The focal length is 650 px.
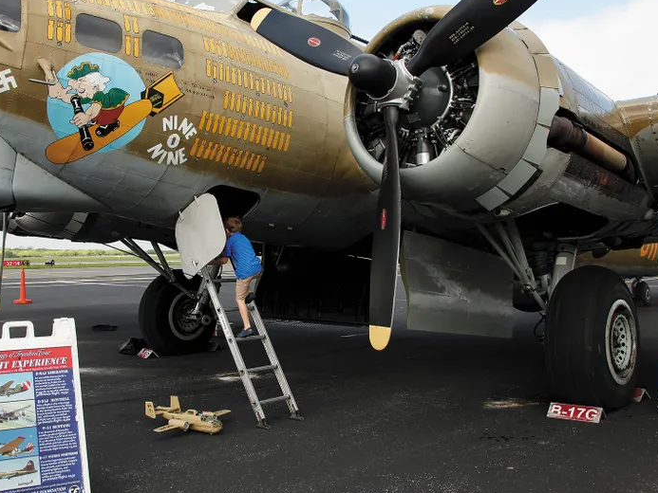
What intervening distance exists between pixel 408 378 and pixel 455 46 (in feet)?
12.4

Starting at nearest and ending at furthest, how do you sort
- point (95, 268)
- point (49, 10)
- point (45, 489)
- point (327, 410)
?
point (45, 489)
point (49, 10)
point (327, 410)
point (95, 268)

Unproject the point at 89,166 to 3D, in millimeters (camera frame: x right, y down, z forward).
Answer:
(-2024, -679, 5388)

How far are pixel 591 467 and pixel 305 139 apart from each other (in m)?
3.78

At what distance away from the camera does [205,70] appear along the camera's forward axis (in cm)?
571

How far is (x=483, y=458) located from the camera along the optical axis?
4627 mm

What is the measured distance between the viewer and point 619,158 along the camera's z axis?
20.9 ft

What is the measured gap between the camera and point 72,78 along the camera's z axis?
16.6 feet

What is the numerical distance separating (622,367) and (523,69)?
2.86 metres

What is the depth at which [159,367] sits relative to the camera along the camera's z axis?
813 centimetres

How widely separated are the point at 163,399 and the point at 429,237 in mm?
3285

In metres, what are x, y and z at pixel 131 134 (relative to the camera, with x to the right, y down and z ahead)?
(-1.67, -0.95, 5.40)

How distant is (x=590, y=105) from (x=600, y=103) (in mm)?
328

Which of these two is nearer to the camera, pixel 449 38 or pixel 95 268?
pixel 449 38

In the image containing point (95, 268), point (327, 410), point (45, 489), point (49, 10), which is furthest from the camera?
point (95, 268)

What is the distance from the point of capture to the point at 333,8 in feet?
26.9

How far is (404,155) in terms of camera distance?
587 cm

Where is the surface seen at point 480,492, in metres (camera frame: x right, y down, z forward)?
(0.88, 1.44, 3.97)

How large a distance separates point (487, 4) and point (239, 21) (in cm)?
264

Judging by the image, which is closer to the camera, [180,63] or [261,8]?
[180,63]

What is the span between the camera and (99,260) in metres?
70.3

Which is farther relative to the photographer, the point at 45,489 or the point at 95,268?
the point at 95,268

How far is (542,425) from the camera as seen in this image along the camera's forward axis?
5529mm
